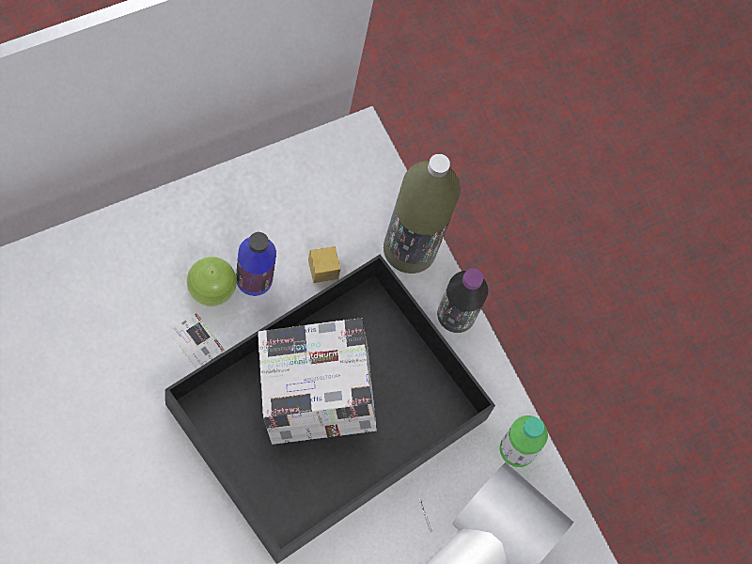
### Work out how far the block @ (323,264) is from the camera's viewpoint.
Maybe 2.44 meters.

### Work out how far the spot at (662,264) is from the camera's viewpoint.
Maybe 3.36 meters.

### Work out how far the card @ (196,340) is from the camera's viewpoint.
Maybe 2.41 meters.

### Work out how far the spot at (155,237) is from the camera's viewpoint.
Maybe 2.47 meters.

